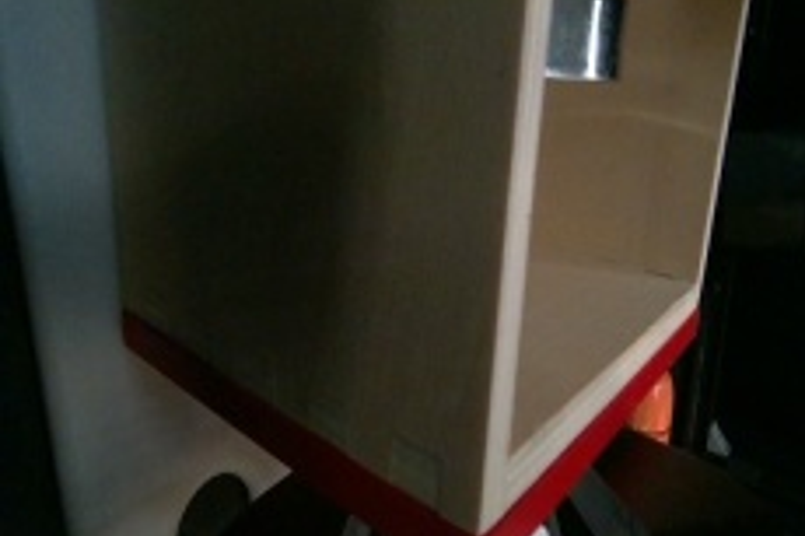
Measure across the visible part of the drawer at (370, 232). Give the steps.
True size ~ 12.7 cm
Opposite edges: (120, 232), (708, 232)
Size in the image = 708 - 120 = 588 px
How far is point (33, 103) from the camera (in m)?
0.103
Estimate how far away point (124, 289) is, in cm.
11.7
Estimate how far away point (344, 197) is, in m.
0.068
